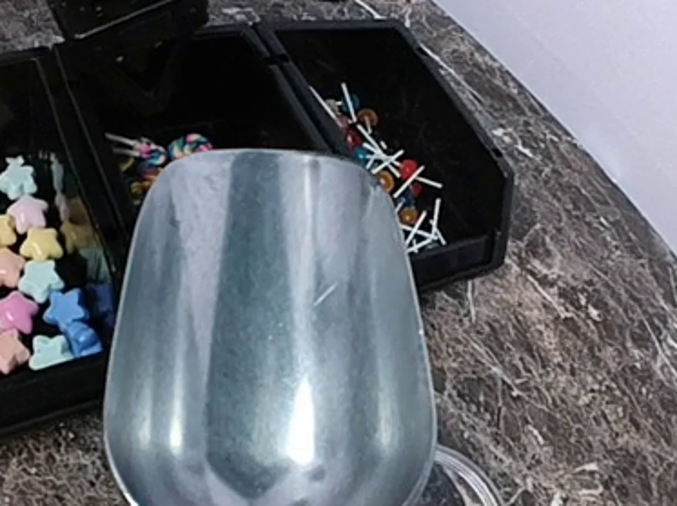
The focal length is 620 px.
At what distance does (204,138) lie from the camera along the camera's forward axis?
0.381 metres

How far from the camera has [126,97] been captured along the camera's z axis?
323 mm

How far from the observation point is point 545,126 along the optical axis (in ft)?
1.890

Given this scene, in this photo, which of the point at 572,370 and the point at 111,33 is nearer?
the point at 111,33

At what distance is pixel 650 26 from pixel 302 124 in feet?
1.289

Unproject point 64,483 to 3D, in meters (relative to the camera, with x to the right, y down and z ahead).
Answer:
(-0.125, 0.107, 0.254)

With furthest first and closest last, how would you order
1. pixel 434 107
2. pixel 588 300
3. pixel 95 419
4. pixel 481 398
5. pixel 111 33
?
pixel 588 300
pixel 434 107
pixel 481 398
pixel 95 419
pixel 111 33

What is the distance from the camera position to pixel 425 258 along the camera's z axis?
1.155 ft

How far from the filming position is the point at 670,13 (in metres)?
0.494

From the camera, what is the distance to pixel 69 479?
0.255m

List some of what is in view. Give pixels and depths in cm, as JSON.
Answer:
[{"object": "candies", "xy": [2, 269], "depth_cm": 27.8}, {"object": "empty scoop", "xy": [264, 345], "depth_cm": 12.7}]

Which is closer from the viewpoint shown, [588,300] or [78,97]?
[78,97]

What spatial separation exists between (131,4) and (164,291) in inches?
7.14

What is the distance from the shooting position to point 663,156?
1.841ft

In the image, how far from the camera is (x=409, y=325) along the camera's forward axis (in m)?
0.133

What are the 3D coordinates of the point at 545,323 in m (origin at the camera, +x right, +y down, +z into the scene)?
(0.151, 0.049, 0.433)

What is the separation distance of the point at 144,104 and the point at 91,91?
46 mm

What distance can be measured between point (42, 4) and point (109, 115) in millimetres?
160
